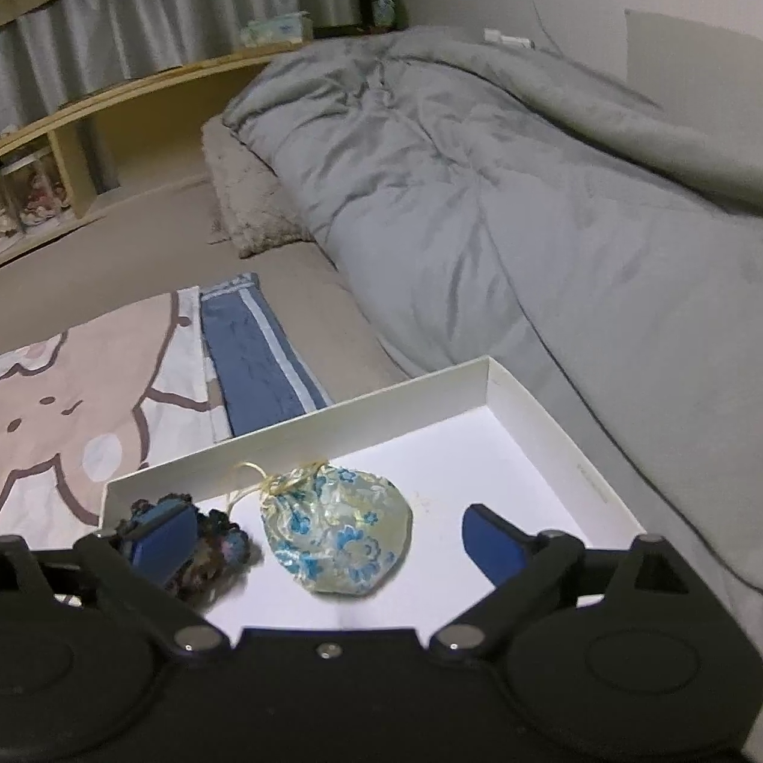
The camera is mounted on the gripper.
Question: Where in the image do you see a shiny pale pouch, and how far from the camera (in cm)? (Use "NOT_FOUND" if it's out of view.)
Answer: 342,541, 24.7 cm

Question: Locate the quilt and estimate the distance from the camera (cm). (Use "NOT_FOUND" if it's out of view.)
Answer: 534,192, 34.2 cm

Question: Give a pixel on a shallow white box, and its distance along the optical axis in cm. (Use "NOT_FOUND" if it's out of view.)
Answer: 534,403, 28.0 cm

